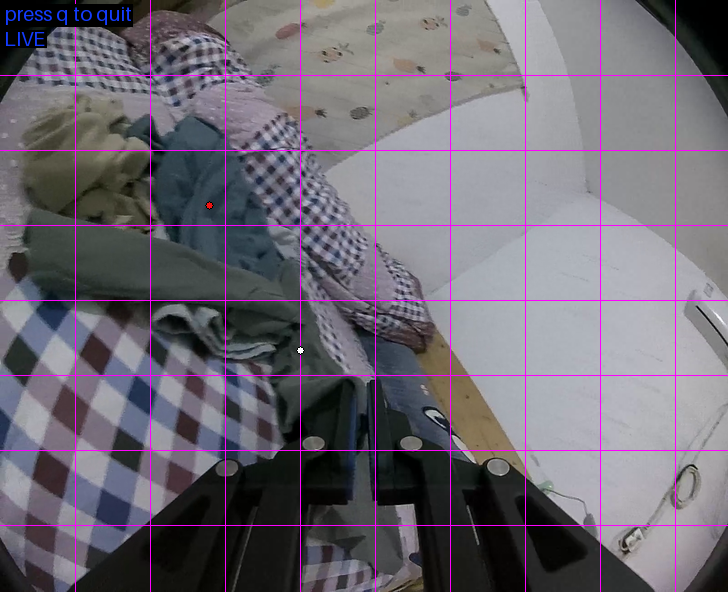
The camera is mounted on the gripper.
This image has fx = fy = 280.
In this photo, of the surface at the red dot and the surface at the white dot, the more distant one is the surface at the white dot.
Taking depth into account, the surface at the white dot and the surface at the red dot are 258 millimeters apart.
